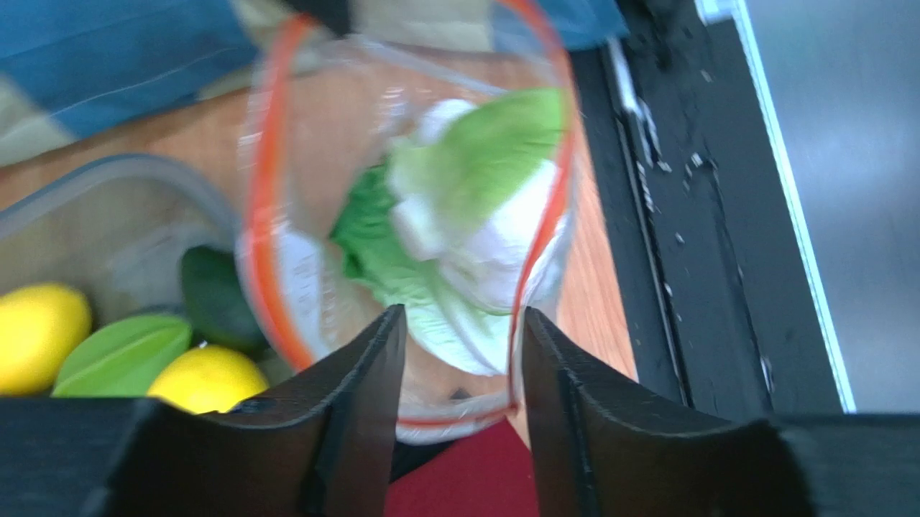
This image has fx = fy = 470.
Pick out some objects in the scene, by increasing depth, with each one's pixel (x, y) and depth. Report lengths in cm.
yellow lemon: [201, 380]; 31.3 cm
blue and beige cloth: [70, 72]; 31.9 cm
green leafy vegetable: [123, 358]; 32.3 cm
dark green avocado: [216, 306]; 33.3 cm
yellow lemon: [40, 324]; 33.5 cm
red cloth: [489, 472]; 34.1 cm
clear plastic container: [116, 230]; 39.1 cm

